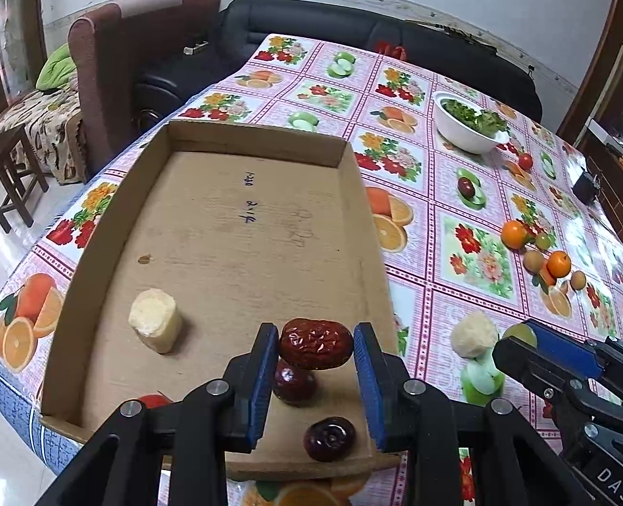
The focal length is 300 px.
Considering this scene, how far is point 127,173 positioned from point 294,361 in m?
0.21

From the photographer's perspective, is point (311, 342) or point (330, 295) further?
point (330, 295)

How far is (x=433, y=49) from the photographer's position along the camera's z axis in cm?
113.5

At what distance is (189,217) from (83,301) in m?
0.12

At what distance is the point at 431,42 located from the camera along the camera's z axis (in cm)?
112.8

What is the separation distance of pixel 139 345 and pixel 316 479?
0.14 m

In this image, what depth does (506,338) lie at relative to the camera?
0.12 m

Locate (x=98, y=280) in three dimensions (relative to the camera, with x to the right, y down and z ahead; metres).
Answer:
(-0.156, 0.019, 0.175)

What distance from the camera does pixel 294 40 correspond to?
49.9 centimetres

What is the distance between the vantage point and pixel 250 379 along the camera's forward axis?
0.278 ft

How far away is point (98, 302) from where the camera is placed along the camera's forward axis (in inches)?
6.78

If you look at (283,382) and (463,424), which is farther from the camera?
(283,382)

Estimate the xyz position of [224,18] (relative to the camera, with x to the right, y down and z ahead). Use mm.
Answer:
(-485, -1299, 1199)

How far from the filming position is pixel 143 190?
9.60 inches

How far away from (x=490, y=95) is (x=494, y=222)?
1.37 meters

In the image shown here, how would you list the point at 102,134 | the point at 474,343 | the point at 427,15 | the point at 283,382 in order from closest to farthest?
the point at 283,382, the point at 474,343, the point at 102,134, the point at 427,15

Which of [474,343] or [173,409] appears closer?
[173,409]

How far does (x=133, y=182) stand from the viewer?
22.4 cm

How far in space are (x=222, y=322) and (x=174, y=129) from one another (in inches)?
8.74

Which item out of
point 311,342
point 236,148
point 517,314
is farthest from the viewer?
point 236,148

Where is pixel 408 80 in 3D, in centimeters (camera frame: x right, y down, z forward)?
(19.3, -34.6, 49.4)

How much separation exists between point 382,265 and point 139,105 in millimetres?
1435

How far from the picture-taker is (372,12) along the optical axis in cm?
118.9
